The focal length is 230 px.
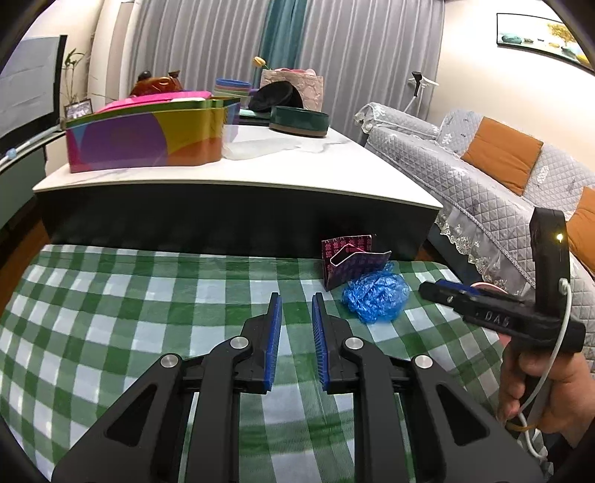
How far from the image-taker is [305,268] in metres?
0.274

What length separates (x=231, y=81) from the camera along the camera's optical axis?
608 mm

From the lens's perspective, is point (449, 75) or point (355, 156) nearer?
point (355, 156)

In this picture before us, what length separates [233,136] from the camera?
342 millimetres

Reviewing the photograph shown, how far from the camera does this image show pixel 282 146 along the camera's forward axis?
1.092 feet

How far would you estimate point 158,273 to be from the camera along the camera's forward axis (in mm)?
224

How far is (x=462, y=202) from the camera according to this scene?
0.713m

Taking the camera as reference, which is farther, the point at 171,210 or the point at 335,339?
the point at 171,210

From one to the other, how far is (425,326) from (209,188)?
282mm

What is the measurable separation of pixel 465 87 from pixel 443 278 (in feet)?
6.888

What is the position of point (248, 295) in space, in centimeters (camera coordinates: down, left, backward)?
(5.5, 5.1, -23.1)

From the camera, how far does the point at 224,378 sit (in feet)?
0.187

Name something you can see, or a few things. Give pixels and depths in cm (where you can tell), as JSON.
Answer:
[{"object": "pink lace bag", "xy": [314, 91]}, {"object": "white-topped table", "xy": [335, 160], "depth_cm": 33.4}]

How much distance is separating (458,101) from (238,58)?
1945mm

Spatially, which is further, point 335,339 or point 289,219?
point 289,219

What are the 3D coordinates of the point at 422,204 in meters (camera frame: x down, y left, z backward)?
(-0.048, -0.160, -0.261)

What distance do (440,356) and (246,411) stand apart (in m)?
0.203

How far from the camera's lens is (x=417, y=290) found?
0.276m
